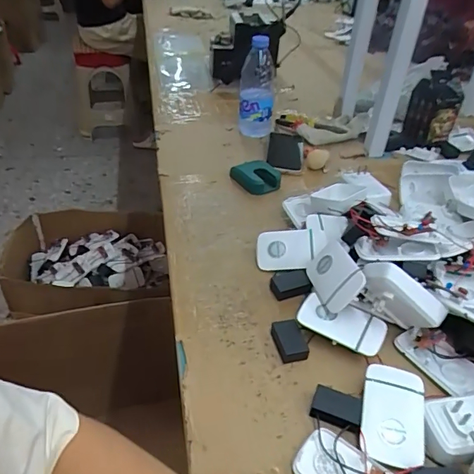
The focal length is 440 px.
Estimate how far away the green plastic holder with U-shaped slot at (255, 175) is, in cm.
78.8
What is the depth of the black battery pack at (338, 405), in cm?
44.0
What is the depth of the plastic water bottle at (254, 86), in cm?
92.8
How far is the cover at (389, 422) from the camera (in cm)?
43.4
